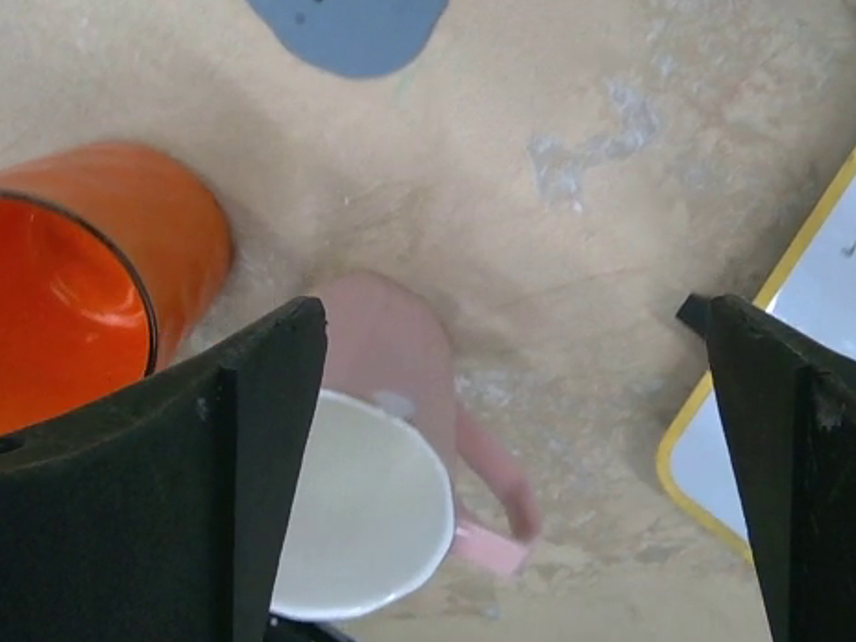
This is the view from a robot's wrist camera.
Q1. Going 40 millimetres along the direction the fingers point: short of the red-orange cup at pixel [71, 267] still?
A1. Yep

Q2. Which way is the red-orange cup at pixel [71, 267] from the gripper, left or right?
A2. left

